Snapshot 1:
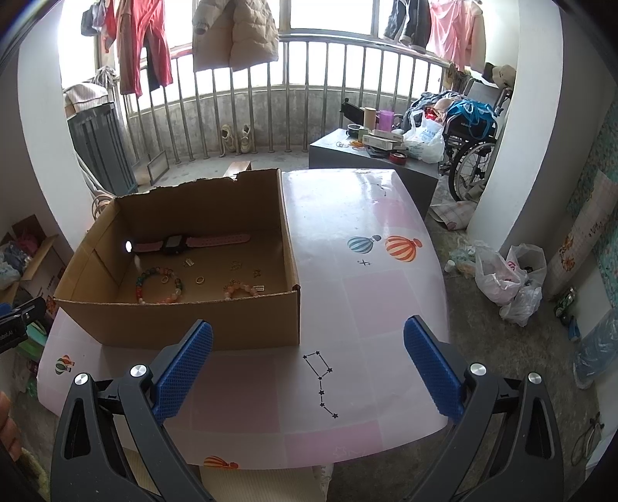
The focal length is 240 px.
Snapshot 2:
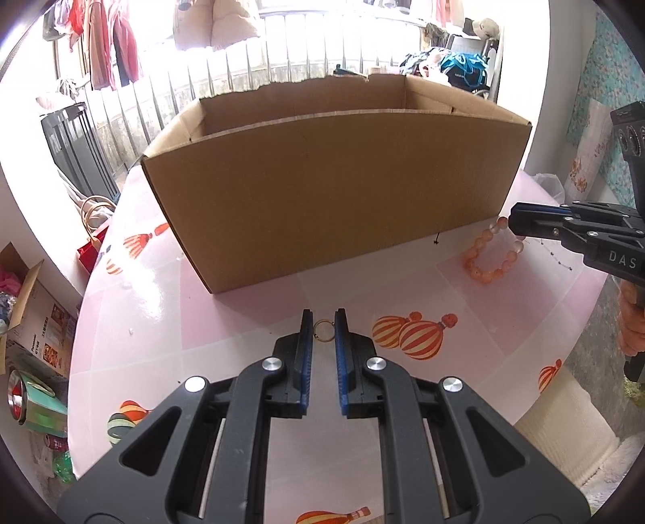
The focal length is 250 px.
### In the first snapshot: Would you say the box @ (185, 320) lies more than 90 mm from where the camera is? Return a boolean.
true

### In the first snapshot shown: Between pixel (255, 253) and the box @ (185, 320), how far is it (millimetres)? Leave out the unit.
185

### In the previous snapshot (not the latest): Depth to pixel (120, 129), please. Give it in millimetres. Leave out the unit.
1012

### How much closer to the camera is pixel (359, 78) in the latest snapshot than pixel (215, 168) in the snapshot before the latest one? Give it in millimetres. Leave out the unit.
1414

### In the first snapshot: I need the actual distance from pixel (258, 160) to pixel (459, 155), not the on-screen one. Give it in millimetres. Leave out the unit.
1456

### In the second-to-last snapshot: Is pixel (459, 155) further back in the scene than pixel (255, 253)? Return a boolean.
true

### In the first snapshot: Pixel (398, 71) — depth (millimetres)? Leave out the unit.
1388

